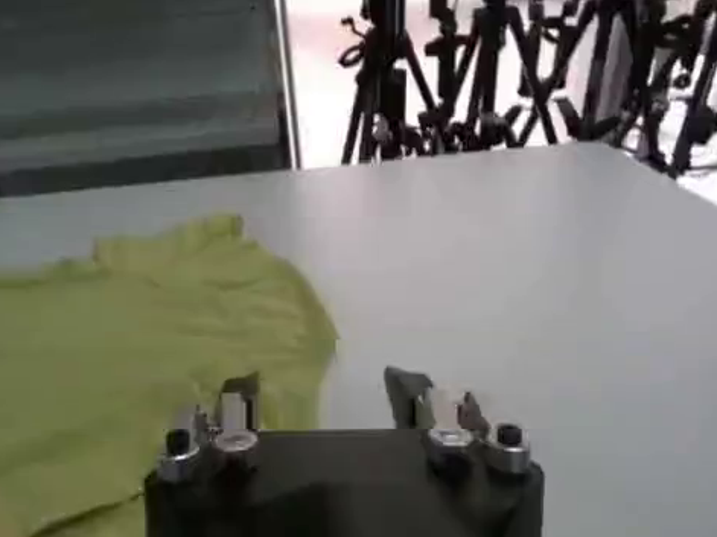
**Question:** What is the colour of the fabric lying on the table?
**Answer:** The fabric is yellowish green.

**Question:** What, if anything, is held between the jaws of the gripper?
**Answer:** Nothing

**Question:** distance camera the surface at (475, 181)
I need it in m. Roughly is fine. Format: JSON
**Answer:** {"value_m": 0.58}

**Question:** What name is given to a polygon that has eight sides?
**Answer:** An octagon

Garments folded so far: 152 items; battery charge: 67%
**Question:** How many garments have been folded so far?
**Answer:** A total of 152 garments have been folded so far.

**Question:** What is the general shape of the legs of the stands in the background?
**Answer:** The legs of the stands are long, thin and straight.

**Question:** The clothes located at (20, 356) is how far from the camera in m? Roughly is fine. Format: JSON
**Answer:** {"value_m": 0.34}

